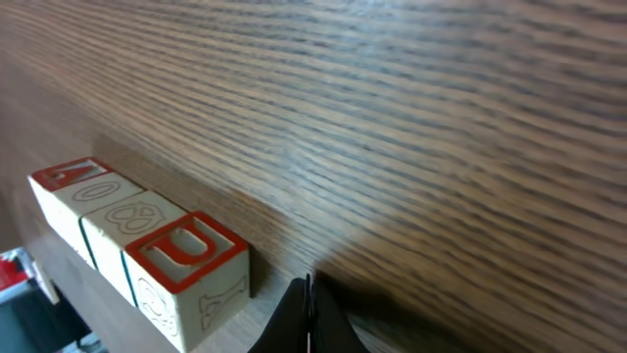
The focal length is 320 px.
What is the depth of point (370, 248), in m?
0.079
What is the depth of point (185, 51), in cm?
9.4
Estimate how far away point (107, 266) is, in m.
0.123
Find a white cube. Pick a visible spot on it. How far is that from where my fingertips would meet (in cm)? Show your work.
Where the fingertips would meet: at (309, 292), depth ≈ 9.5 cm
White cube: at (76, 186), depth ≈ 14.5 cm
Forward = object depth - fingertip depth = 14.5 - 9.5 = 5.0 cm
Right of the fingertips ≈ -10.7 cm
Down from the fingertips ≈ -3.0 cm
Distance = √(forward² + right² + down²) = √(5.0² + (-10.7)² + (-3.0)²) = 12.2 cm
